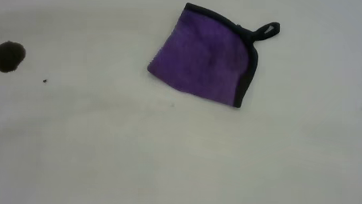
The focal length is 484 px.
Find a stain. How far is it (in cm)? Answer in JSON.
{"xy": [6, 56], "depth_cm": 58.9}
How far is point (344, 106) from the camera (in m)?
0.566
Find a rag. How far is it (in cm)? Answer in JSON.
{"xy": [205, 64], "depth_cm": 58.3}
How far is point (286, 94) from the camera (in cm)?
57.3
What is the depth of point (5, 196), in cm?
49.9
